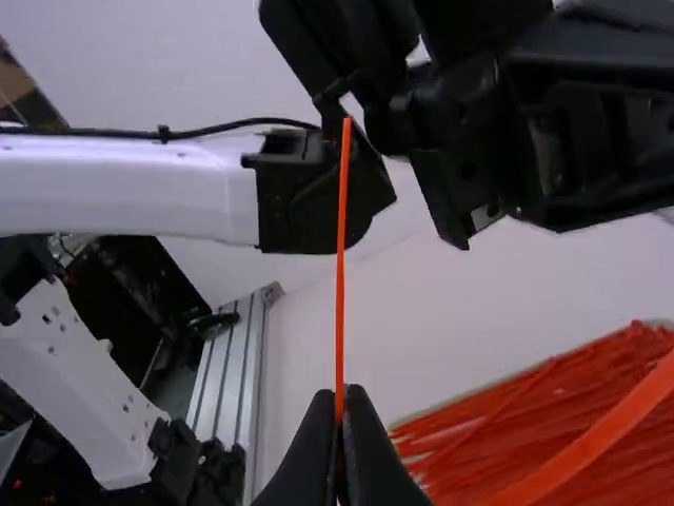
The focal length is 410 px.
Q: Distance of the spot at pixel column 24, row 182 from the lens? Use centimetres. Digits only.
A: 22.6
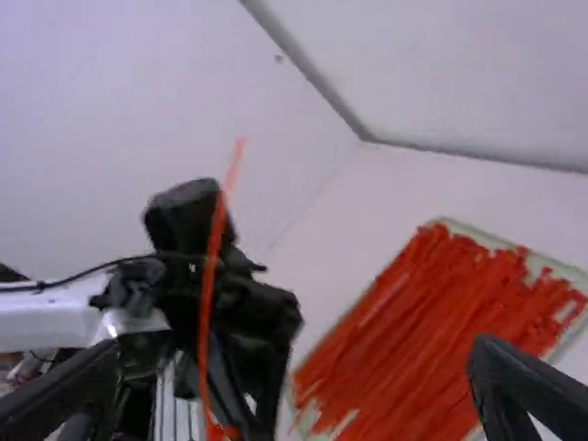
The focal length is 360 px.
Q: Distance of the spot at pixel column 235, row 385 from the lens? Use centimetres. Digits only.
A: 22.2
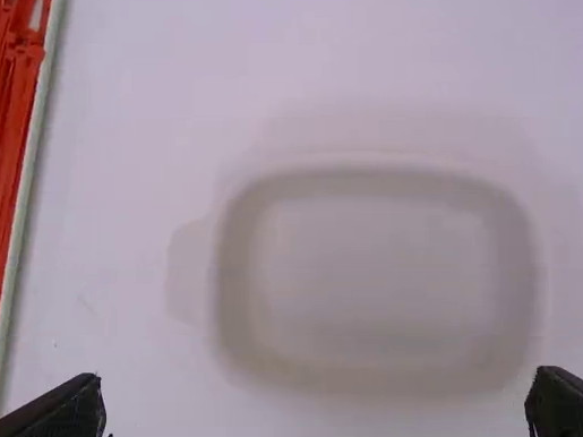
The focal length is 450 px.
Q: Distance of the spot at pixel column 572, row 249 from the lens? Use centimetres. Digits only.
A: 27.5
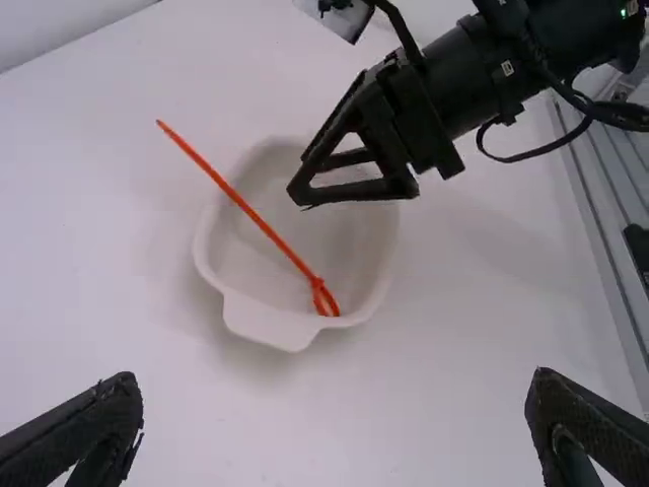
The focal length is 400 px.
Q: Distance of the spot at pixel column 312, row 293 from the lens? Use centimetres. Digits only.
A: 31.8
